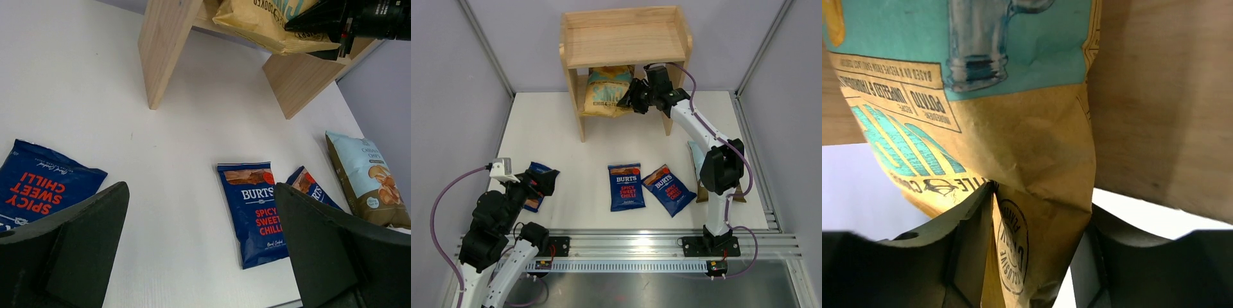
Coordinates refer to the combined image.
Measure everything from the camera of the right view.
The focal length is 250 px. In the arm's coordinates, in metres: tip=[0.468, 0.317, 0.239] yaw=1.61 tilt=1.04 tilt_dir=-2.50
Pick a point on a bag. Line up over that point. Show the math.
Bag: at (1015, 148)
Spot straight below the gripper: (1038, 186)
Offset right in the picture ≈ 0.038 m (measured parallel to the ground, though from here the point appears left of the landing spot)
Offset up in the picture ≈ 0.027 m
Picture right, in the arm's axes = (cos(yaw), sin(yaw)) = (cos(1.61), sin(1.61)) = (-0.039, 0.999)
Picture up, in the arm's axes = (-sin(yaw), cos(yaw)) = (-0.999, -0.039)
Move = offset right * picture right + offset up * picture up = 0.038 * (-0.039, 0.999) + 0.027 * (-0.999, -0.039) = (-0.028, 0.037) m
New position = tip + move = (0.468, 0.317) + (-0.028, 0.037) = (0.440, 0.354) m
Length of the move = sqrt((-0.028)^2 + 0.037^2) = 0.046 m
Lined up before the move (within 0.02 m)? 0.046 >= 0.02, so no
